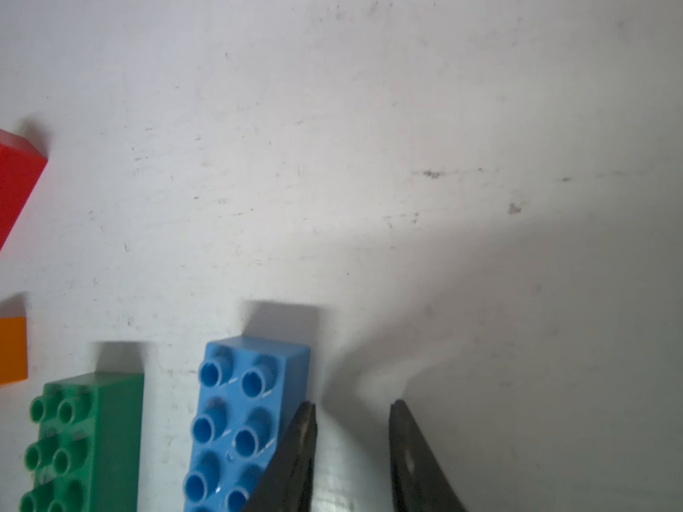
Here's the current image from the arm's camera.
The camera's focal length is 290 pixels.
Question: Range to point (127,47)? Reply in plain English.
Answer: From where the picture was taken, point (127,47) is about 0.162 m away.

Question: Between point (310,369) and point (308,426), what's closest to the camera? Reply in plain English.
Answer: Point (310,369) and point (308,426) differ in depth, and the closer of them is point (308,426).

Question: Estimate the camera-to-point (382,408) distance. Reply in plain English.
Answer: The distance between the lens and point (382,408) is 0.100 m.

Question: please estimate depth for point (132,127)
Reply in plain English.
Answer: From where the picture was taken, point (132,127) is about 0.153 m away.

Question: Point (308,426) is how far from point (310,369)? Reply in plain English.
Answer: Measured in 3D, the distance from point (310,369) to point (308,426) is 0.023 m.

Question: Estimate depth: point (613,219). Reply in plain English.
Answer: From the lens, point (613,219) is about 0.084 m away.

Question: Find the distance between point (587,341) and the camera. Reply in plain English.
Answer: Seen from the camera, point (587,341) lies at a depth of 0.083 m.

